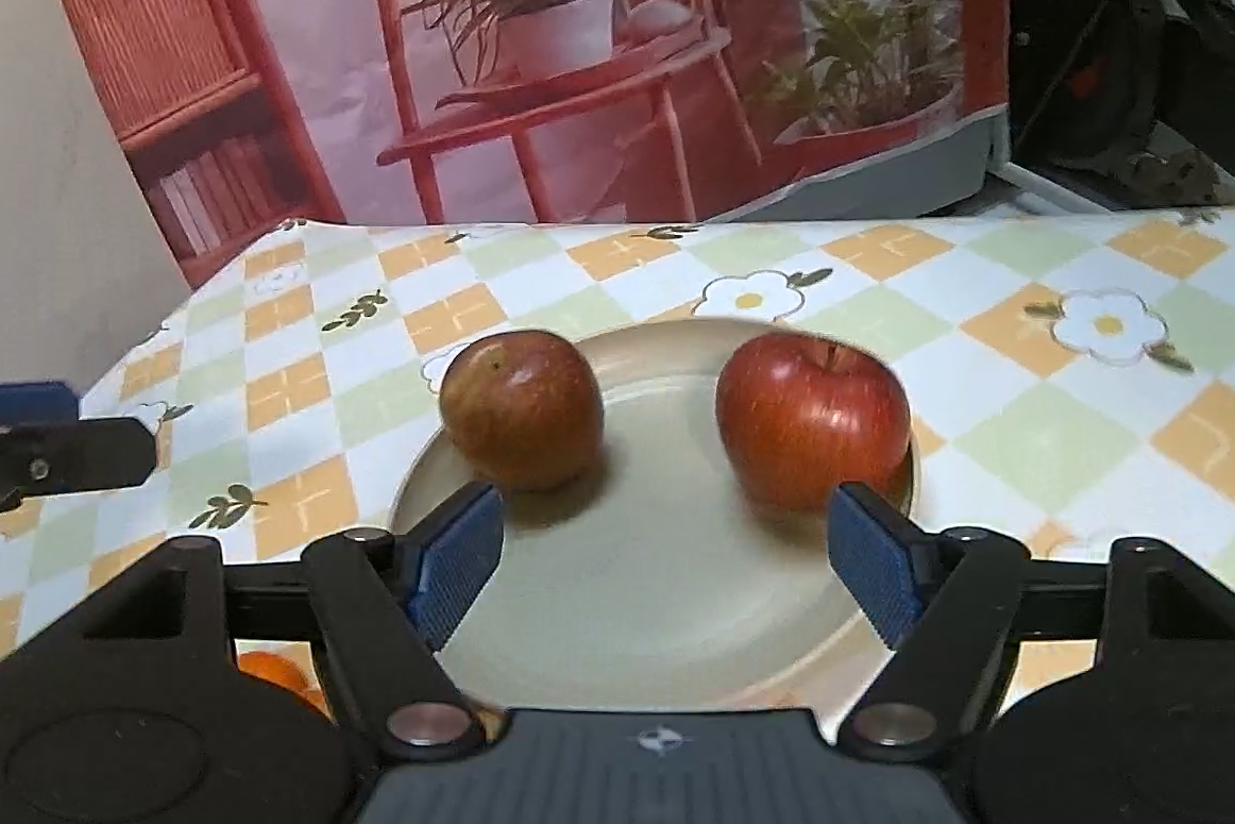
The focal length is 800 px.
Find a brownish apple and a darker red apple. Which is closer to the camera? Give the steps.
Brownish apple: pixel (520, 398), depth ~ 28.6 cm
Darker red apple: pixel (810, 413), depth ~ 24.7 cm
Comparison: 24.7 < 28.6
Closer: darker red apple
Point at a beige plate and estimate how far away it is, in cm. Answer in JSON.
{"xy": [644, 585], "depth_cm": 26.5}
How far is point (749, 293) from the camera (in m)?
0.411
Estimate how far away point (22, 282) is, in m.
0.962
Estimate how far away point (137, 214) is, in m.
1.013
